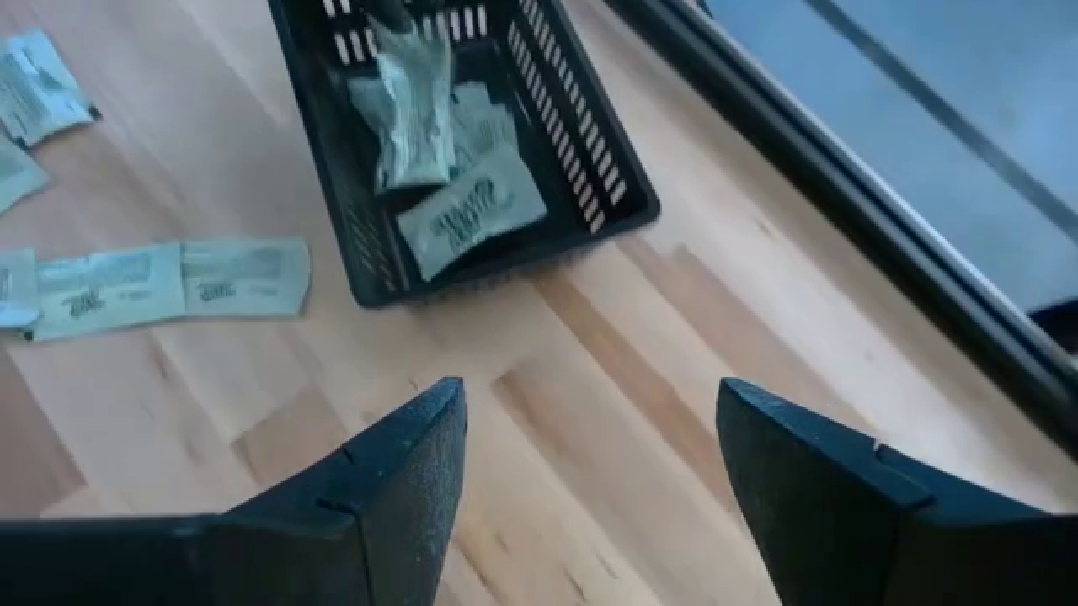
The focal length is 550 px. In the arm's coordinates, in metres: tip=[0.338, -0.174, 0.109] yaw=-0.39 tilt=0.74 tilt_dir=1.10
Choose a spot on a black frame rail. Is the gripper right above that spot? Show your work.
Black frame rail: pixel (1013, 350)
Where the gripper would land: (554, 458)
Offset right in the picture ~ 0.208 m
Offset up in the picture ~ 0.047 m
Picture right, in the arm's axes = (cos(yaw), sin(yaw)) = (cos(-0.39), sin(-0.39)) = (0.925, -0.380)
Picture up, in the arm's axes = (-sin(yaw), cos(yaw)) = (0.380, 0.925)
Move = offset right * picture right + offset up * picture up = 0.208 * (0.925, -0.380) + 0.047 * (0.380, 0.925) = (0.210, -0.036) m
New position = tip + move = (0.338, -0.174) + (0.210, -0.036) = (0.548, -0.210) m
Length of the move = sqrt(0.210**2 + (-0.036)**2) = 0.213 m
Lined up (within 0.02 m)? 0.213 >= 0.02, so no
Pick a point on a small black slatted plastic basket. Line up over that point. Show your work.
Small black slatted plastic basket: pixel (517, 49)
Where the gripper would land: (554, 458)
Offset right in the picture ~ -0.020 m
Offset up in the picture ~ 0.190 m
Picture right, in the arm's axes = (cos(yaw), sin(yaw)) = (cos(-0.39), sin(-0.39)) = (0.925, -0.380)
Picture up, in the arm's axes = (-sin(yaw), cos(yaw)) = (0.380, 0.925)
Move = offset right * picture right + offset up * picture up = -0.020 * (0.925, -0.380) + 0.190 * (0.380, 0.925) = (0.054, 0.183) m
New position = tip + move = (0.338, -0.174) + (0.054, 0.183) = (0.392, 0.009) m
Length of the move = sqrt(0.054**2 + 0.183**2) = 0.191 m
Lined up already (within 0.02 m)? 0.191 >= 0.02, so no
